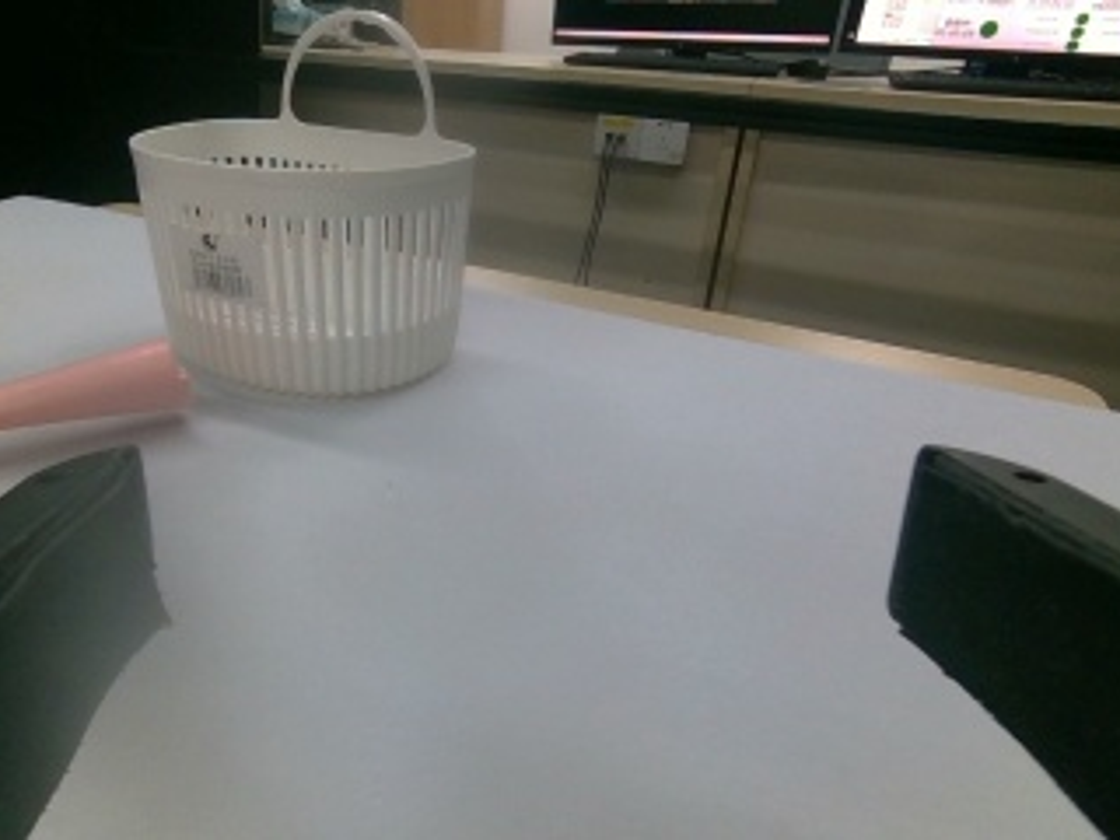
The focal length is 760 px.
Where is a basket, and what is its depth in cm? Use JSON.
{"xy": [306, 215], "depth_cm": 29.8}
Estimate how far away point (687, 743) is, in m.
0.186
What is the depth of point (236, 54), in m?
1.334
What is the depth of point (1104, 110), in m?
1.057
